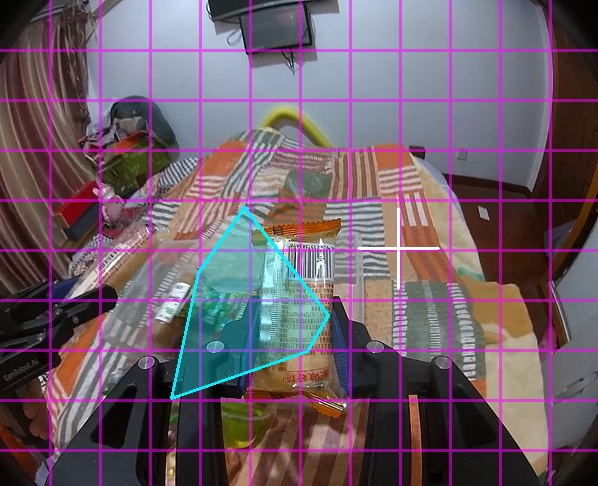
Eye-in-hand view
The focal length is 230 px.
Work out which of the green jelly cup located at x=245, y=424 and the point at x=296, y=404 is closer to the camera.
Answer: The green jelly cup located at x=245, y=424.
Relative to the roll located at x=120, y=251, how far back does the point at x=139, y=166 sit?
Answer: 114.6 cm.
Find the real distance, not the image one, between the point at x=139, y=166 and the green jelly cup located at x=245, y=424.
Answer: 169.4 cm.
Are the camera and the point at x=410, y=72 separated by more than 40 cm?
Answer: Yep.
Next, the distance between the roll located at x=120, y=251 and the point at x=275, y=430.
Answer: 19.1 cm.
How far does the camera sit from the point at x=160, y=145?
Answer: 145.4 cm.
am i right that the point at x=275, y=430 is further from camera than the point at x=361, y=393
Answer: Yep.
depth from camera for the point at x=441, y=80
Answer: 92.5 cm.
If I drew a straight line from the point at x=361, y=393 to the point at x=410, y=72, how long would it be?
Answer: 159.0 cm.
